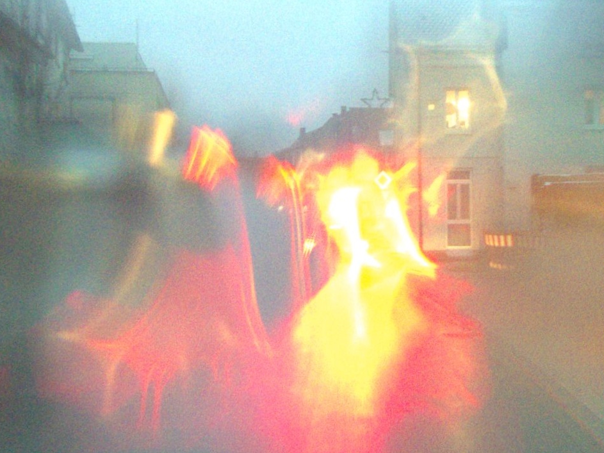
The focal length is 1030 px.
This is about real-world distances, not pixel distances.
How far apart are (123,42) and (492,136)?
47.7 metres

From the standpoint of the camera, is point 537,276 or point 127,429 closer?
point 127,429

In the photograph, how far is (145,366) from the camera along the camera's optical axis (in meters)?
10.8

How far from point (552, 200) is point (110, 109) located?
51.7 meters

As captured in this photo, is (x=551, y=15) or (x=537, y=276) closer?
(x=537, y=276)

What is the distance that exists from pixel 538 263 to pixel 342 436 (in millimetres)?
16036

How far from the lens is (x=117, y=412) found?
8.19 meters

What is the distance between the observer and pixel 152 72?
74.8 metres

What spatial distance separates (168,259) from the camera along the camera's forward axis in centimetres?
3944

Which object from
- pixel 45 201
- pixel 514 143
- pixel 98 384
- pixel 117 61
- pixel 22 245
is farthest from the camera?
pixel 117 61

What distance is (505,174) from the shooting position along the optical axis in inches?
1346

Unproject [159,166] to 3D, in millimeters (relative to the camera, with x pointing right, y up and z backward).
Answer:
(-9987, 3997, -74789)

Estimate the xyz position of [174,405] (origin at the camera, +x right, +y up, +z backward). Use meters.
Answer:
(-1.01, -1.36, -8.47)

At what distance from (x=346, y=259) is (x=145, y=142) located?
176 ft

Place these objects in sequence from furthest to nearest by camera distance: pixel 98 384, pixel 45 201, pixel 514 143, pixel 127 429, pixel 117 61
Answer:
1. pixel 117 61
2. pixel 45 201
3. pixel 514 143
4. pixel 98 384
5. pixel 127 429

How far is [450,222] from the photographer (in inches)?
1374

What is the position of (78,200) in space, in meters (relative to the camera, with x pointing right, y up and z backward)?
(-8.43, 0.96, -40.68)

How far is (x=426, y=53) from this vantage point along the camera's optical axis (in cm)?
3460

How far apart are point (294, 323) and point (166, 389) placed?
45.2 ft

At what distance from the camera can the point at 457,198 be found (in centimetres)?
3499

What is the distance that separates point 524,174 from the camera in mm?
33960

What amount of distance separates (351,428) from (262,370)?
306 centimetres
